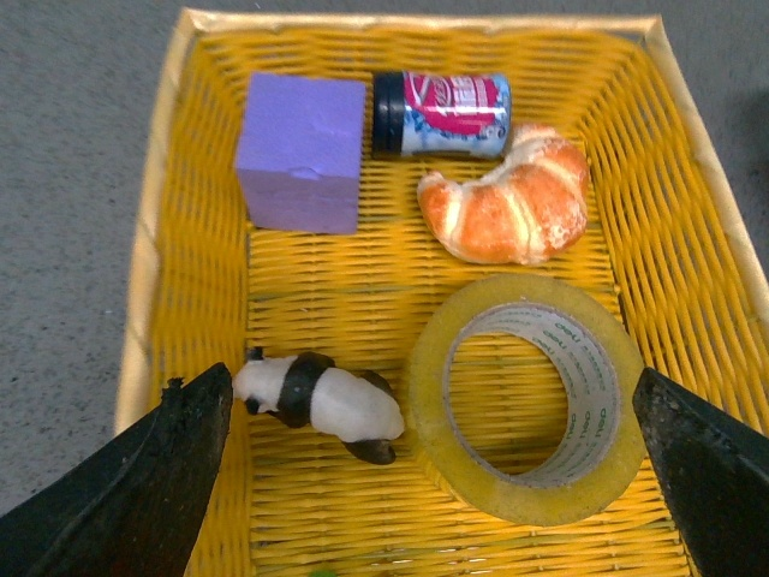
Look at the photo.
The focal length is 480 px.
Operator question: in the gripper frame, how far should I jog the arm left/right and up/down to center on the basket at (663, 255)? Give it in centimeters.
14.5 to the right, 4.6 down
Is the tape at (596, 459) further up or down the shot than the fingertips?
down
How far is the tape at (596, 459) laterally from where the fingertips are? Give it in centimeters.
8.0 to the right
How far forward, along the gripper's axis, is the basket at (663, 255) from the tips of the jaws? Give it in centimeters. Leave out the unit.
16.1
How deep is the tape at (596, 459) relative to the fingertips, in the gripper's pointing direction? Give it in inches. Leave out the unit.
2.4
